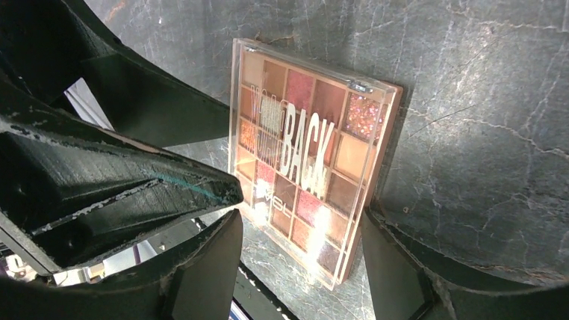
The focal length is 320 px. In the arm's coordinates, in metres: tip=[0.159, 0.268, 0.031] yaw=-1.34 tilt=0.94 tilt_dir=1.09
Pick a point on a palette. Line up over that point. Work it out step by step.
Palette: pixel (313, 112)
Where the gripper would land: (327, 206)
Offset right in the image ≈ -0.009 m
Offset up in the image ≈ 0.044 m
Image right, in the arm's axes = (cos(yaw), sin(yaw)) = (cos(-1.34), sin(-1.34)) = (0.229, -0.973)
Image up, in the arm's axes = (-sin(yaw), cos(yaw)) = (0.973, 0.229)
Move = offset right * image right + offset up * image up = -0.009 * (0.229, -0.973) + 0.044 * (0.973, 0.229) = (0.041, 0.019) m
Target = tip + move = (0.159, 0.268) + (0.041, 0.019) = (0.200, 0.287) m
Distance to move = sqrt(0.041^2 + 0.019^2) = 0.045 m
Lined up before the move (within 0.02 m)? 0.045 >= 0.02, so no
